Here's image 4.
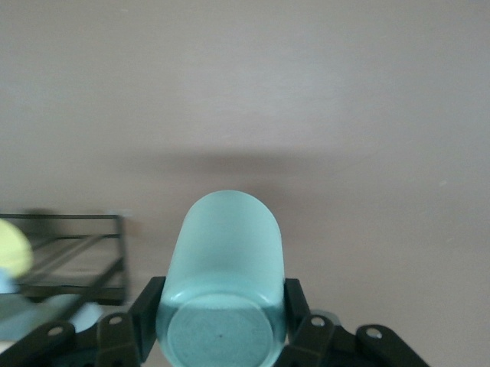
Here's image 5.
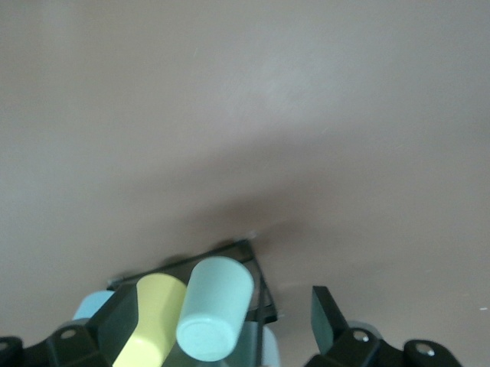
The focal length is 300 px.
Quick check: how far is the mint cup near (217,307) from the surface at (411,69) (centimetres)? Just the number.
35.1

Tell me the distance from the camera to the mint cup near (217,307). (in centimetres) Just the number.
26.3

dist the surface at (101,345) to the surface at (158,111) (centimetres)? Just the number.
32.2

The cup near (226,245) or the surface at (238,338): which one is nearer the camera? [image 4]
surface at (238,338)

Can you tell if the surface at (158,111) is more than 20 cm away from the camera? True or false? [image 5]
true

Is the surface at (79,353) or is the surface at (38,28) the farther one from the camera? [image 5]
surface at (38,28)

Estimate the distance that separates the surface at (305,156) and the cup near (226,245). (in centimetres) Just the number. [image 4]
25.3

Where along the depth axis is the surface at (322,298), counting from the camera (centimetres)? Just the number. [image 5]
13.2

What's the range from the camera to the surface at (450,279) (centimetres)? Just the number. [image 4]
40.7

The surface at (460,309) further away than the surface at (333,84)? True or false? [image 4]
true

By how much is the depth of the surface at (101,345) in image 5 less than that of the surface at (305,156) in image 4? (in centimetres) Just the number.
26.4

